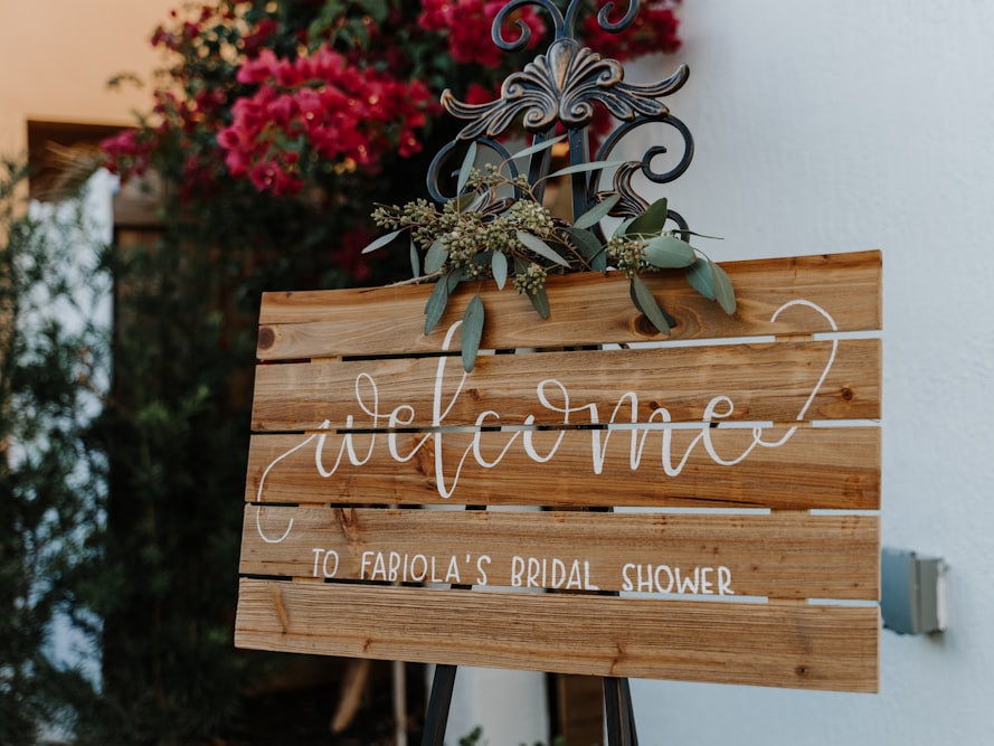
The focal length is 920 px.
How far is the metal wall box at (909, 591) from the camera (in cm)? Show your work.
Edge pixels: (913, 551), (913, 635)
True span ≈ 13.8 cm
Apparent span = 635 - 551 = 84 px
Depth = focal length × true span / apparent span = 920 × 13.8 / 84 = 151.1 cm
